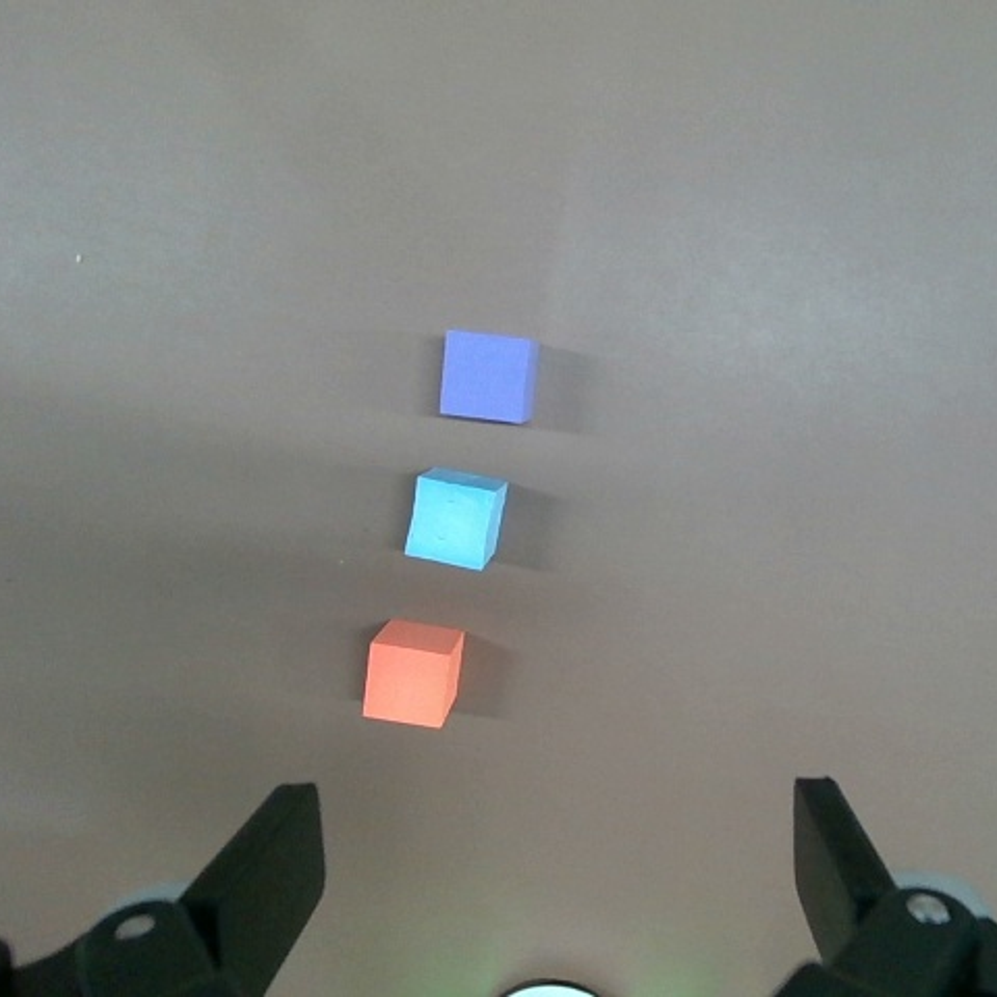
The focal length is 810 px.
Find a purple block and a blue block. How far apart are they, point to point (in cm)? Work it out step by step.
Purple block: at (489, 376), depth: about 57.4 cm
Blue block: at (455, 520), depth: about 58.9 cm
Offset across the image: about 10.6 cm
Depth offset = 58.9 - 57.4 = 1.5 cm
Distance = sqrt(offset across the image^2 + depth offset^2) = sqrt(10.6^2 + 1.5^2) = 10.7 cm
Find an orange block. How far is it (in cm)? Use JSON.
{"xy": [414, 674], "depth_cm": 61.2}
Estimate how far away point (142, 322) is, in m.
0.635
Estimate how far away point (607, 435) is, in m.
0.640
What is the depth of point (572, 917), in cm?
70.9
